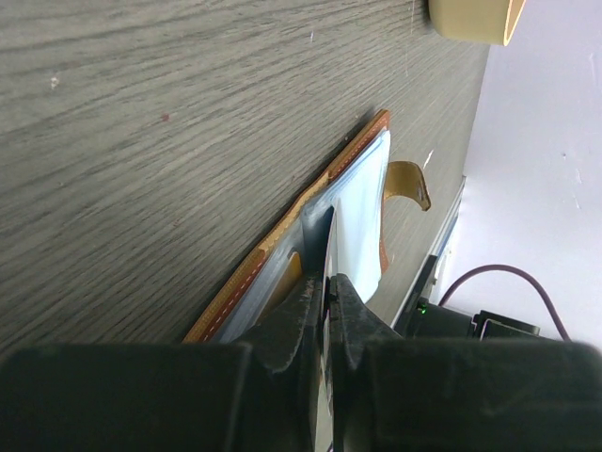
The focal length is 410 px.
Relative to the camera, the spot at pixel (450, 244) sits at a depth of 68 cm.
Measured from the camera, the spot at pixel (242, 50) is 10 cm away.
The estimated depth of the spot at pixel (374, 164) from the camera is 18 cm.
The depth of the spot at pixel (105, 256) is 8 cm.
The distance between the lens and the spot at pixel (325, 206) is 15 cm.
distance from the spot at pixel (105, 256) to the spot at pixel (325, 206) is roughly 9 cm
